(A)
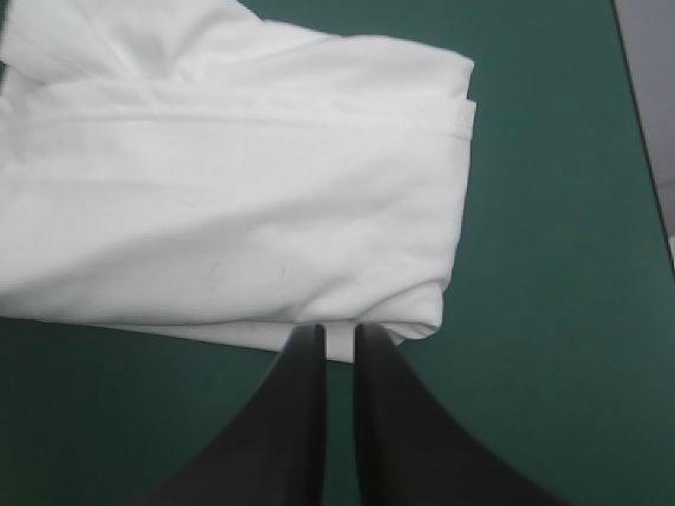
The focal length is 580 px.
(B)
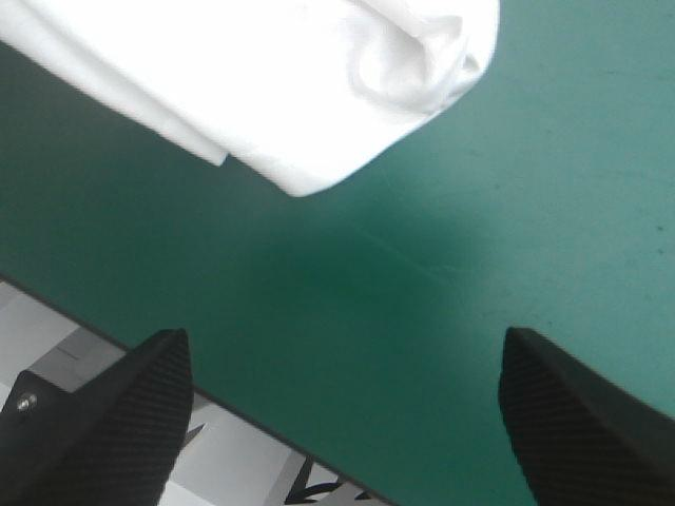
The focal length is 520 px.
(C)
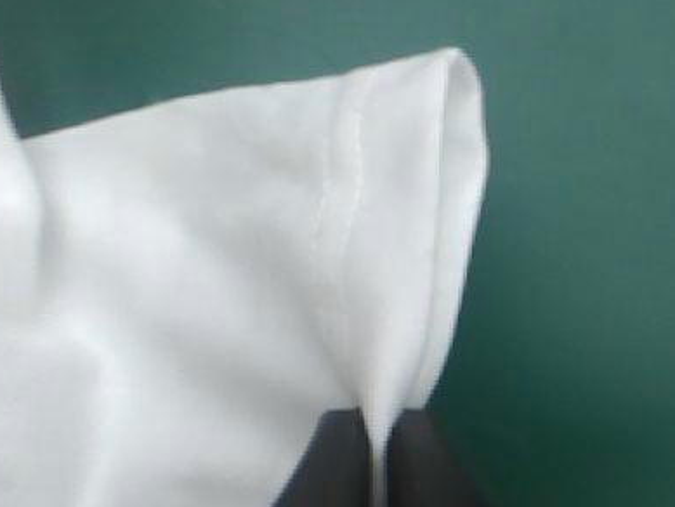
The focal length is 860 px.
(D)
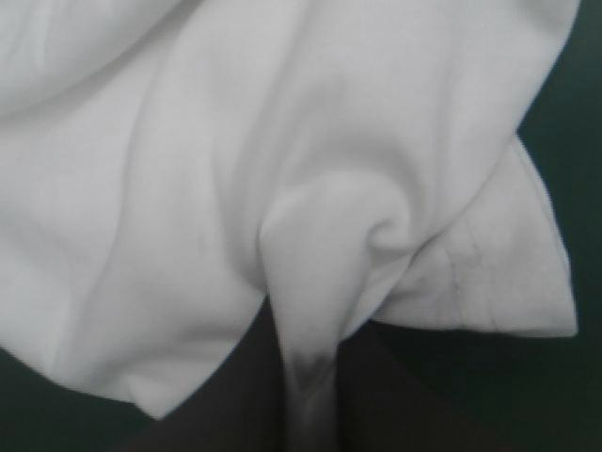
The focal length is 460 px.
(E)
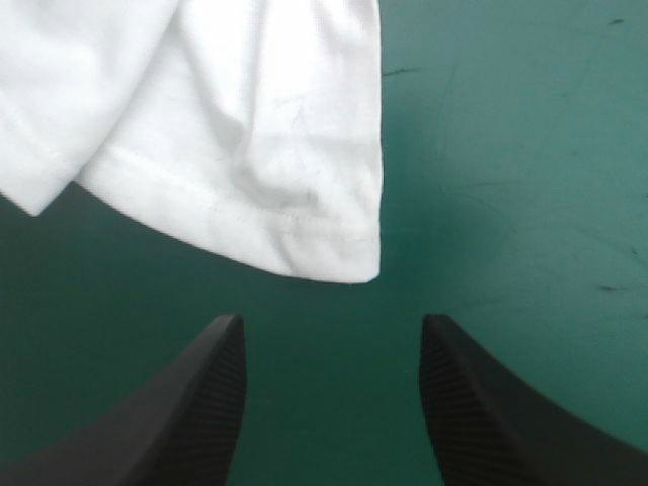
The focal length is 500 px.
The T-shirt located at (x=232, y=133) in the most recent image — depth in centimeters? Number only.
17.3
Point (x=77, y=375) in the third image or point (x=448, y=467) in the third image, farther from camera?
point (x=77, y=375) in the third image
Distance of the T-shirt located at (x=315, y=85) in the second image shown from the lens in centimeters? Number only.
17.3
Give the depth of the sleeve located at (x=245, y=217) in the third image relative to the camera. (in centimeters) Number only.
15.5
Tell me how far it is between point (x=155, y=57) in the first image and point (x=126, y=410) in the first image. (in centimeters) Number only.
19.3
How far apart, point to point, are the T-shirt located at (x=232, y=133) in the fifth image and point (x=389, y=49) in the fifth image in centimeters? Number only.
6.1
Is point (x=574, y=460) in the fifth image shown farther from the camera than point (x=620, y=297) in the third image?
no
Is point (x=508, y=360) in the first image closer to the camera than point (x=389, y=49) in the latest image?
no
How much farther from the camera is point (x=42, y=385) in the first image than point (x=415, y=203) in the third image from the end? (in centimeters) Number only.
18.6
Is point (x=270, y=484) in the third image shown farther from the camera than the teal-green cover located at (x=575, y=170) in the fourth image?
yes
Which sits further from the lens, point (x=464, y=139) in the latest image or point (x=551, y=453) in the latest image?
point (x=464, y=139) in the latest image
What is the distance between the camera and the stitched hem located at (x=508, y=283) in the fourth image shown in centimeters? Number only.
11.0
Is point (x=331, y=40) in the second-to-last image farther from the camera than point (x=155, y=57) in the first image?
no
